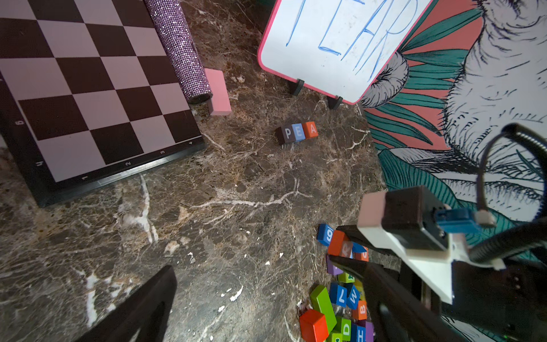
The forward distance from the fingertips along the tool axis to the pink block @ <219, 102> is 21.8 cm.
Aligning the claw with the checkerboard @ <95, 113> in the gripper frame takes 15.6 cm to the left and 5.0 cm up.
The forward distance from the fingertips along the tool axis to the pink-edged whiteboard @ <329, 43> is 35.1 cm.
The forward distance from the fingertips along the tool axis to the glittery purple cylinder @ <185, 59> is 19.8 cm.
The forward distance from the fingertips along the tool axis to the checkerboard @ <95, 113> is 11.3 cm.
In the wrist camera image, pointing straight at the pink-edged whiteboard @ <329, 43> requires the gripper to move up.
